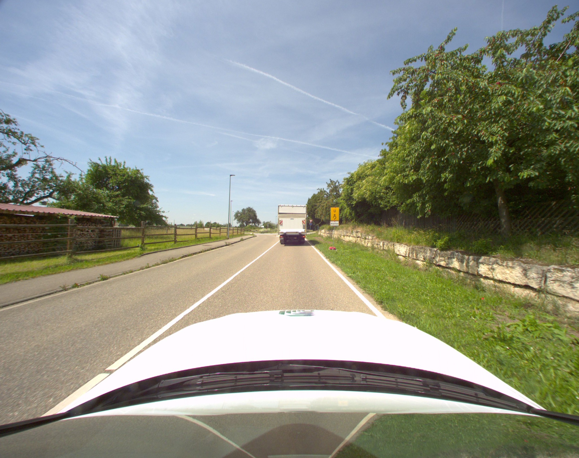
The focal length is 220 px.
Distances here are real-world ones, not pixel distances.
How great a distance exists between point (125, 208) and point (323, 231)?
86.6 ft

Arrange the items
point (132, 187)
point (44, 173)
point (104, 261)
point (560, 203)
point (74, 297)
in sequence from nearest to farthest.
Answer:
point (74, 297) < point (560, 203) < point (104, 261) < point (44, 173) < point (132, 187)

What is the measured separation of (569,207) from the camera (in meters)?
5.45

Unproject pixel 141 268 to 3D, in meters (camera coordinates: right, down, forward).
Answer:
(-5.80, 1.53, 8.24)

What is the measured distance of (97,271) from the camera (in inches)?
299

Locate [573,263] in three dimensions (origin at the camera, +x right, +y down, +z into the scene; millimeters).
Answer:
(5126, 653, 3970)

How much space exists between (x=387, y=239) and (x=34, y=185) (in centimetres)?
2465

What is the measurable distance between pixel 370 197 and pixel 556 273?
11837 millimetres

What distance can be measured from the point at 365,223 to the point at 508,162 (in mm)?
13491

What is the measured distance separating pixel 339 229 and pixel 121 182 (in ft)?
76.3

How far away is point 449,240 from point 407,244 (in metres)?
2.15

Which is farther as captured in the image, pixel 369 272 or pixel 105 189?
pixel 105 189

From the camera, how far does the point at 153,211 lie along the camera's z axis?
80.1 feet

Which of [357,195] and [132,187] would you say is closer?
[357,195]

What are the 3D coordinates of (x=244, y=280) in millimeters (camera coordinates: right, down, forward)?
(-1503, 1594, 6703)

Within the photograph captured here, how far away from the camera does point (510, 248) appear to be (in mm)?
5501

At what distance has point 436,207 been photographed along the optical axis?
9.67m

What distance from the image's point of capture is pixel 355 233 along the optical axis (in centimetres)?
1773

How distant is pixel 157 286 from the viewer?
582 cm

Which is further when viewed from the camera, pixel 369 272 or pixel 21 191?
pixel 21 191

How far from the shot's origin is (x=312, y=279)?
656cm

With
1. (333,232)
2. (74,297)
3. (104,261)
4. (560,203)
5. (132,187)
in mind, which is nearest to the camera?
(74,297)

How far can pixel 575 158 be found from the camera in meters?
4.16
